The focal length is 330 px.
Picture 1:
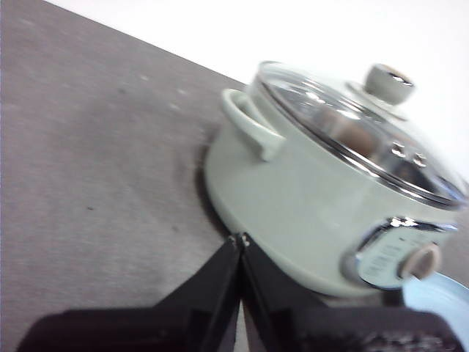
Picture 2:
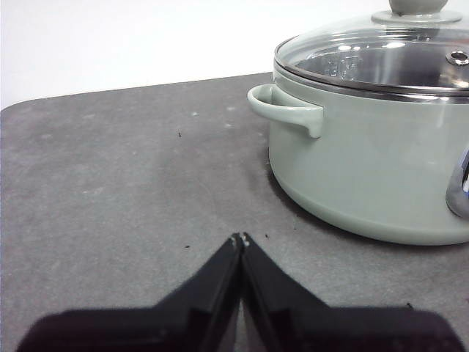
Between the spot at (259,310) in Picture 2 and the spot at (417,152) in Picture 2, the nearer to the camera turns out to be the spot at (259,310) in Picture 2.
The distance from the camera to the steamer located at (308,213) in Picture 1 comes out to 0.258 m.
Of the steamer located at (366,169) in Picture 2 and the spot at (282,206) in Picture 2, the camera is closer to the steamer located at (366,169) in Picture 2.
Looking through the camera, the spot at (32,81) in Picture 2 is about 0.681 m away.
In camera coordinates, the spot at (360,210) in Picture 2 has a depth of 0.260 m.
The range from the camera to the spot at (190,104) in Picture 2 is 0.614 m.
